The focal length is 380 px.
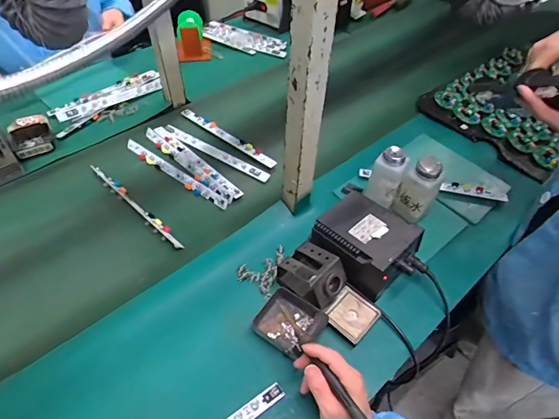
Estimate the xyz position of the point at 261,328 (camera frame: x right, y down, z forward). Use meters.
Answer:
(-0.027, 0.180, 0.572)

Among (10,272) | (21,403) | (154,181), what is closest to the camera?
(21,403)

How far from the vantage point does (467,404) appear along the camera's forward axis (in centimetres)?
91.1

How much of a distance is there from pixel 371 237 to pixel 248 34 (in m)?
0.875

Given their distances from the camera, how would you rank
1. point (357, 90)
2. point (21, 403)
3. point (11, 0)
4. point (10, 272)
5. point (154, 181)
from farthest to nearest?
point (357, 90)
point (154, 181)
point (10, 272)
point (11, 0)
point (21, 403)

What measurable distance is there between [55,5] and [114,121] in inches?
13.87

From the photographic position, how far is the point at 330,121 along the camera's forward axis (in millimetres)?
1208

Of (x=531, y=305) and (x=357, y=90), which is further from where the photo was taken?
(x=357, y=90)

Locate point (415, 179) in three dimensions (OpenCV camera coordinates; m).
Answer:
(0.231, -0.051, 0.643)

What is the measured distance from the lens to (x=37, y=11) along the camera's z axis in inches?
21.77

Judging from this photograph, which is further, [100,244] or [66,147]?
[66,147]

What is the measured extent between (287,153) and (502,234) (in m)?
0.416

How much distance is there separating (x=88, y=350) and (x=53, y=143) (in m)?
0.476

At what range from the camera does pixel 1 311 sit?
604 mm

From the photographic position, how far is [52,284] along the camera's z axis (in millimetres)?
636

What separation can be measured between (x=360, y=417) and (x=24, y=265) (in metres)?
0.597

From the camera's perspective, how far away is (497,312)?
71.2cm

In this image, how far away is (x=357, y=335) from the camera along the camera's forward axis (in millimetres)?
557

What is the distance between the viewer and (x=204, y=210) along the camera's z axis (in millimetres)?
731

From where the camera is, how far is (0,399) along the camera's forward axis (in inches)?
19.68

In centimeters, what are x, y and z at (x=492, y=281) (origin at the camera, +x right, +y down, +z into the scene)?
(39.8, 13.4, 70.3)

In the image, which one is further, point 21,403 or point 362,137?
point 362,137

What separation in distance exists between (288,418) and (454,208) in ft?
1.577
